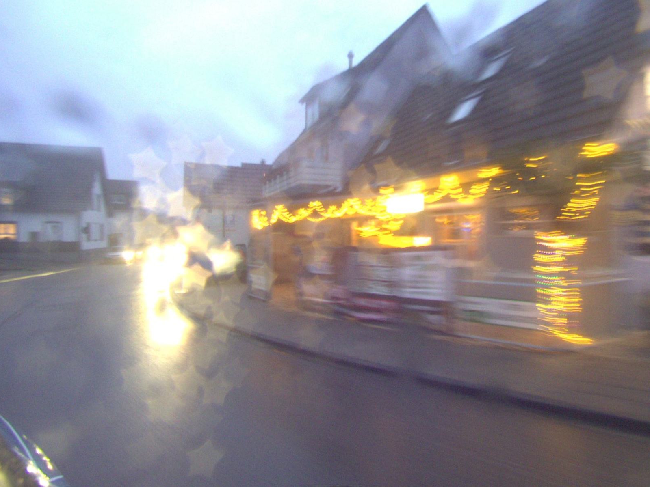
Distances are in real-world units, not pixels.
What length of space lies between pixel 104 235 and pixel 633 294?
44769mm

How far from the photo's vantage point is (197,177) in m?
21.8

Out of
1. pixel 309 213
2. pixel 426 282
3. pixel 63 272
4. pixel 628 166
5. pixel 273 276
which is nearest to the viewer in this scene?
pixel 628 166

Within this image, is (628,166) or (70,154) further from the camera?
(70,154)

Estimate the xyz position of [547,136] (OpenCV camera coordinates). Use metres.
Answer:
(3.28, -1.53, 5.83)

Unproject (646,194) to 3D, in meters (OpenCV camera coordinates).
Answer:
(4.25, -0.63, 5.16)

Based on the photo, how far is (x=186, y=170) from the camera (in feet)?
72.2

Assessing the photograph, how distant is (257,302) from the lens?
11355 millimetres

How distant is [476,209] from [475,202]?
173 mm

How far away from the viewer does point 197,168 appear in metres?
22.3

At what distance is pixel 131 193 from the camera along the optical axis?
62.0m

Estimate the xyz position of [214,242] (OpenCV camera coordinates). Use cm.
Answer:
(-550, -2, 2049)

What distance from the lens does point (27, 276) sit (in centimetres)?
2339

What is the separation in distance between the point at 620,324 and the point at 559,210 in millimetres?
1805

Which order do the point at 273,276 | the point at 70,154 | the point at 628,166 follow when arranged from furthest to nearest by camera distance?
the point at 70,154 > the point at 273,276 > the point at 628,166

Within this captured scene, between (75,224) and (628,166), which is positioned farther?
(75,224)

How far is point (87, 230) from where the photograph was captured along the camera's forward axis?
35895 mm

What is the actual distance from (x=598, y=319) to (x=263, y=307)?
7419 mm

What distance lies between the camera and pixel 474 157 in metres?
8.13

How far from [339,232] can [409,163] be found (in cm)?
458

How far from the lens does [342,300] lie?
26.0 ft

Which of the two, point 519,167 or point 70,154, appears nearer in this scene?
point 519,167

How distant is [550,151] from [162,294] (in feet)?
44.0
